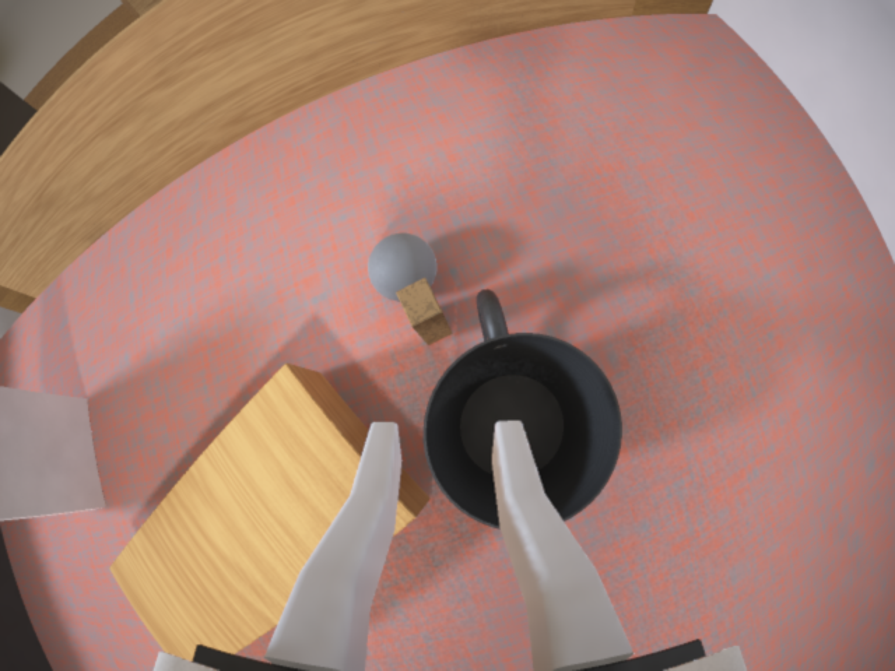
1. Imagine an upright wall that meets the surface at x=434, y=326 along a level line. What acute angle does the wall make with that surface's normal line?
90°
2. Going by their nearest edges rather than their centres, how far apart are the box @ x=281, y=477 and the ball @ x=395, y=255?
0.065 meters
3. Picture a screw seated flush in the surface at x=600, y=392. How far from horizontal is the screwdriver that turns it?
3°
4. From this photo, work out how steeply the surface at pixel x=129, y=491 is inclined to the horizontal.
0°
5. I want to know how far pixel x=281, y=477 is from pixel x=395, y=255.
0.140 meters
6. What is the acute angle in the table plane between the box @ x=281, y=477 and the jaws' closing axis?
43°
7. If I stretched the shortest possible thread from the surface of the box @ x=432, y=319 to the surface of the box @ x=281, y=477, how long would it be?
0.065 meters
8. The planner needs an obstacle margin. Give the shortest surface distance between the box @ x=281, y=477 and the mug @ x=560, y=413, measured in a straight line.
0.030 meters
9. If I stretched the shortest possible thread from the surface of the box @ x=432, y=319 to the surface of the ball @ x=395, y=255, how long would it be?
0.005 meters
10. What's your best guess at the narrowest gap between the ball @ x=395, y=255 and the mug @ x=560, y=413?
0.038 meters
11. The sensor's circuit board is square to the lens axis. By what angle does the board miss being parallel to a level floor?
13°
